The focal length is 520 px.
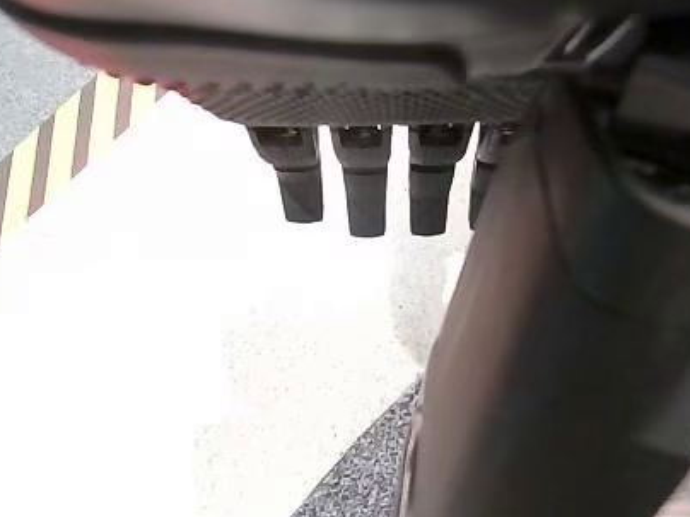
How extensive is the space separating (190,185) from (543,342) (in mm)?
543

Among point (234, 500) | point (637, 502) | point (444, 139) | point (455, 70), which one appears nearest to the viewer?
point (455, 70)

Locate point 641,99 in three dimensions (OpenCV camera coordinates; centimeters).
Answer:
(3.3, -1.8, 5.5)

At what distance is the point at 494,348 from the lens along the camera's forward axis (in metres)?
0.082

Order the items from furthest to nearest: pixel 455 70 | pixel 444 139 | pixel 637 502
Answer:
pixel 444 139 → pixel 637 502 → pixel 455 70

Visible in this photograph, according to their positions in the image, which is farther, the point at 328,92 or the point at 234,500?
the point at 234,500

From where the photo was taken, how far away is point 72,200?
59.9cm

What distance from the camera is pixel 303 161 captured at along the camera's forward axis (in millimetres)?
157

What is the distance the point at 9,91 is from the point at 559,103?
738 millimetres

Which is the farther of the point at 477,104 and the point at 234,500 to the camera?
the point at 234,500

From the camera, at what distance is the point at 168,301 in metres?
0.554

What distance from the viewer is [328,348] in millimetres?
514

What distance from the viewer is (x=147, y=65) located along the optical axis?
6.6 cm

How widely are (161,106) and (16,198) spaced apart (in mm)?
194

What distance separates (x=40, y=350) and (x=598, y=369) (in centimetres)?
61.5

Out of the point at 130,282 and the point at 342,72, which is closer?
the point at 342,72

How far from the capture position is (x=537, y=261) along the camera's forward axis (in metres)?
0.071

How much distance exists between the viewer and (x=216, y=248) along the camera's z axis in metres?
0.555

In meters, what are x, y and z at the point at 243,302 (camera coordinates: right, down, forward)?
(-0.102, 0.045, 0.539)

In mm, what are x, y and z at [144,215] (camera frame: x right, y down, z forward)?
(-215, -47, 578)

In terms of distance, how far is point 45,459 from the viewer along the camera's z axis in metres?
0.541

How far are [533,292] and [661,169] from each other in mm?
24

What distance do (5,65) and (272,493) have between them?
0.586 m
